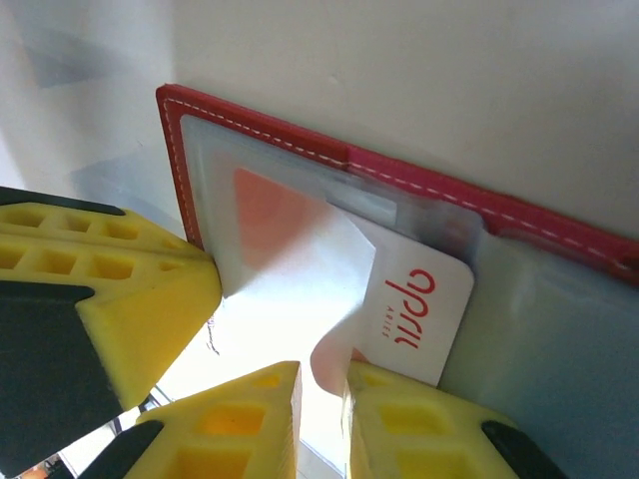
Can you tell how far the card located at x=423, y=304 is from the camera in meters?
roughly 0.071 metres
How far from the camera would you say point x=55, y=301 is in meters?
roughly 0.081 metres
Say the depth of point x=188, y=402. Use meters.
roughly 0.070 metres
Compute the depth of point x=159, y=23 in camera coordinates. Use meters.
roughly 0.093 metres
Based on this photo, what's the distance between point x=208, y=178 and point x=386, y=313 in meters?
roughly 0.055 metres
Point x=302, y=30 or point x=208, y=178: which one is farther away from the camera?
point x=208, y=178
